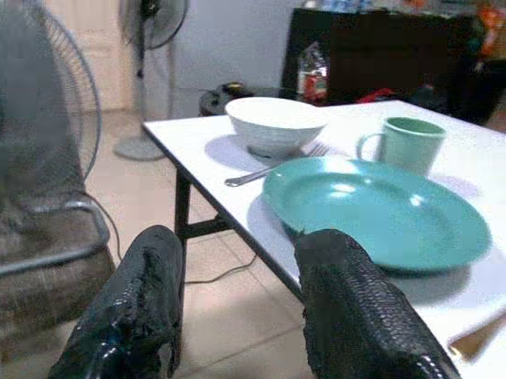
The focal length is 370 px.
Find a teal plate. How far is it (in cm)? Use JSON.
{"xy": [377, 215], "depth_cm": 43.6}
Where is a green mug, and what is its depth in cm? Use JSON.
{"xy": [405, 145], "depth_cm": 48.7}
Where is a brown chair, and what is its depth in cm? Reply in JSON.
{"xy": [2, 292], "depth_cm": 65.5}
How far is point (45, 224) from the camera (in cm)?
80.1
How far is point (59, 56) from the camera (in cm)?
64.6
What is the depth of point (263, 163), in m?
0.55
